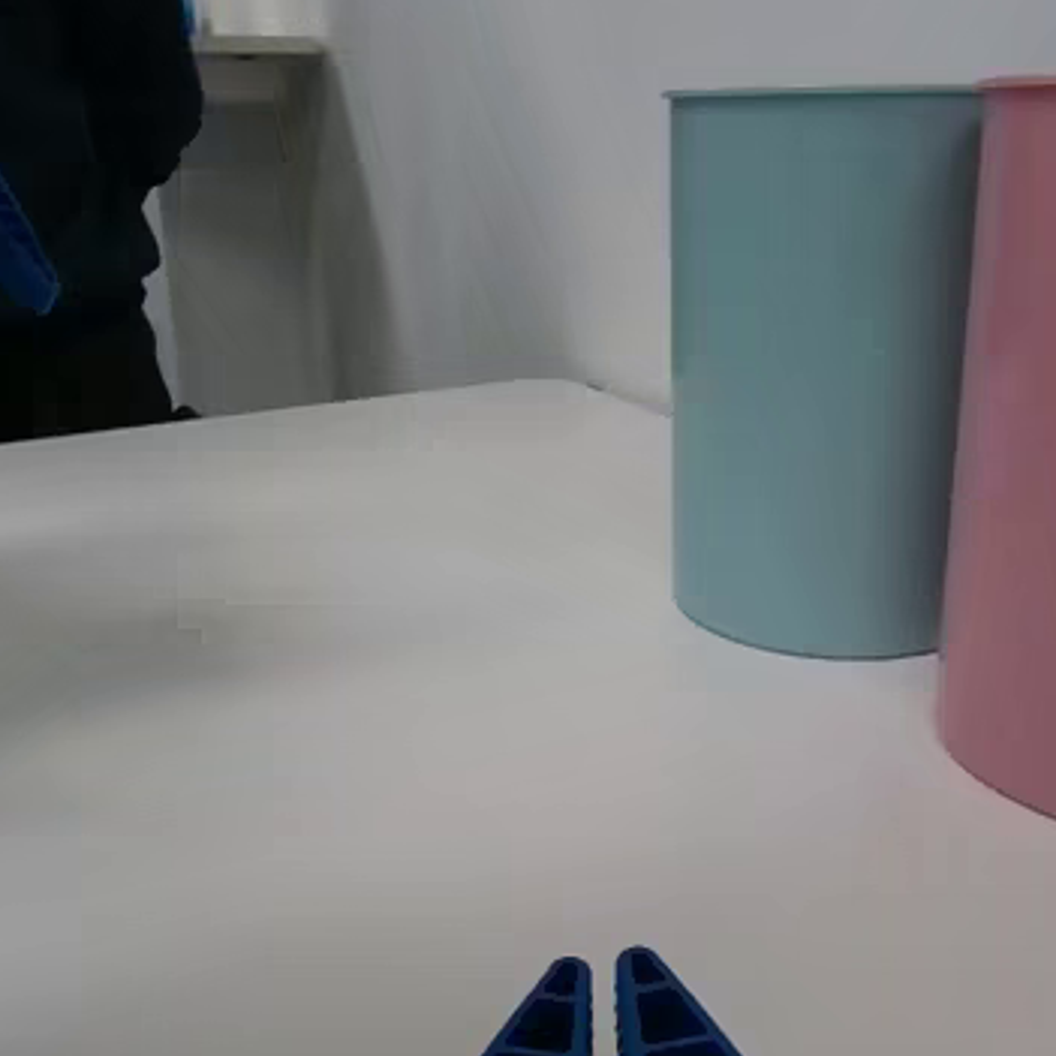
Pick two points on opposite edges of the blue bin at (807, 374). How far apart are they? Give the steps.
Real size ~ 21.6 cm
Opposite edges: (827, 91), (827, 657)
Apparent size = 657 - 91 = 566 px
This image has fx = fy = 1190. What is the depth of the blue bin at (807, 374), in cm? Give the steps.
Distance = focal length * real size / apparent size = 1190 * 21.6 / 566 = 45.4 cm
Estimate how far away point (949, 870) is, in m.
0.361
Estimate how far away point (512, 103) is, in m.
1.036
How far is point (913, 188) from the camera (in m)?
0.412
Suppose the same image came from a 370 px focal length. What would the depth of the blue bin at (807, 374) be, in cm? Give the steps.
Distance = focal length * real size / apparent size = 370 * 21.6 / 566 = 14.1 cm
